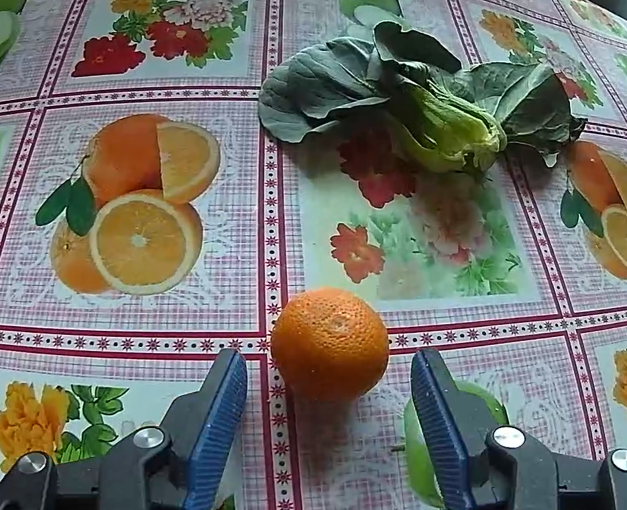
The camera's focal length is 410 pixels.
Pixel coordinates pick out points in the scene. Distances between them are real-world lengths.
I'm wondering how far pixel 309,317 is from pixel 133,445.
about 58 mm
Looking at this photo, what's the depth of pixel 302,173?
about 175 mm
I'm trying to tell which is farther from the camera, pixel 309,317 or pixel 488,138.
pixel 488,138
